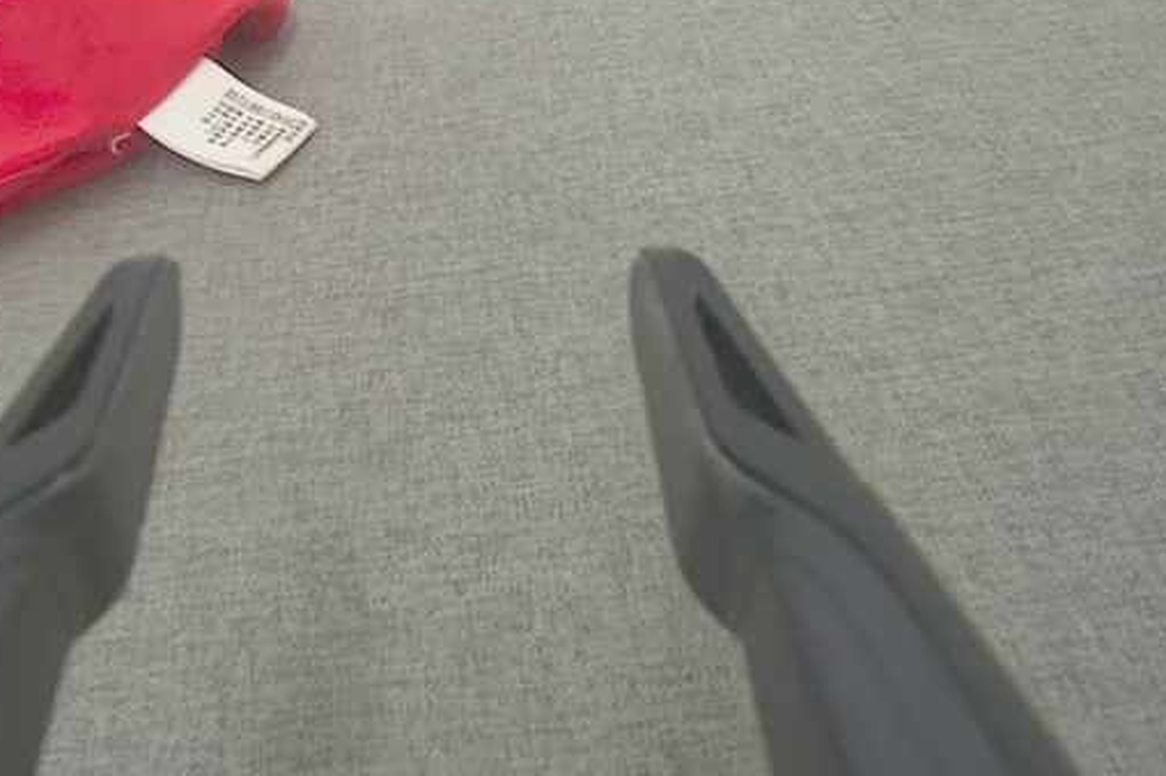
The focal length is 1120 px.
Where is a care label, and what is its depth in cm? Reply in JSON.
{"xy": [228, 127], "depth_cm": 25.6}
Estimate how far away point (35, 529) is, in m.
0.079
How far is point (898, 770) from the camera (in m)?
0.063
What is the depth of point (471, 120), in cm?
25.4
